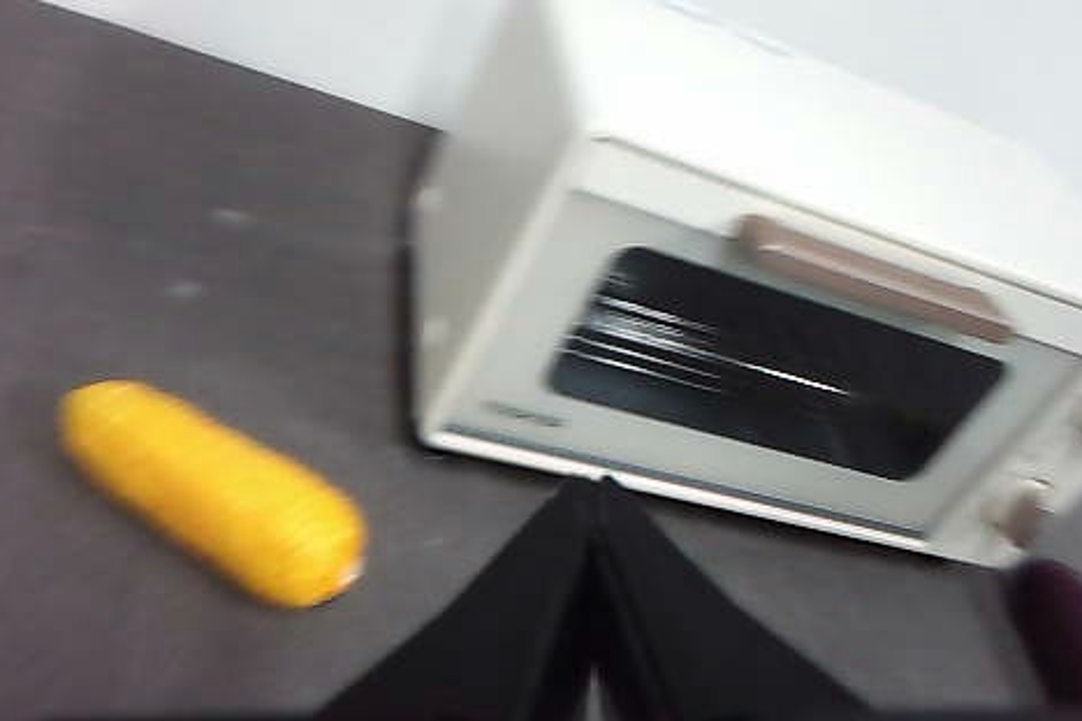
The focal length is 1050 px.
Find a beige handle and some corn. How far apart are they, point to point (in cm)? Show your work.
Beige handle: pixel (786, 251), depth ≈ 41.7 cm
Corn: pixel (244, 506), depth ≈ 39.7 cm
Offset in the image plane ≈ 23.0 cm
Depth offset = 41.7 − 39.7 = 2.0 cm
Straight-line distance = √(offset in the image plane² + depth offset²) = √(23.0² + 2.0²) = 23.1 cm
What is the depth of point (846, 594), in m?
0.571
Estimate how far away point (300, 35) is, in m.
0.732
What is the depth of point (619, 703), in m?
0.101
